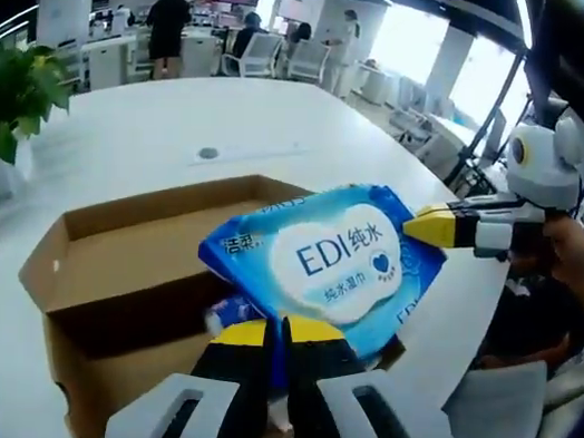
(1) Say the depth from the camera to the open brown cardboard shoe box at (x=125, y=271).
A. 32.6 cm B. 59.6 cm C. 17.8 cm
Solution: C
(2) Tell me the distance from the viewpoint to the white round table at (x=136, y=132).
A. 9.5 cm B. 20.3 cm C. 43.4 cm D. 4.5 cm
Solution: C
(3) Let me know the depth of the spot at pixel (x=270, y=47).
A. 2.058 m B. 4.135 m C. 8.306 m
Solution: A
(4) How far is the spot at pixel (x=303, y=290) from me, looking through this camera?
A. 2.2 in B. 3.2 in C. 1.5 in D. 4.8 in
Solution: D
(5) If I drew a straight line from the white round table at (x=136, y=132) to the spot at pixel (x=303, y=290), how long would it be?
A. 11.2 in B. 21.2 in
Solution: B
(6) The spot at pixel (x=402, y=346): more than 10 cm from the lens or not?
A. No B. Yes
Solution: B
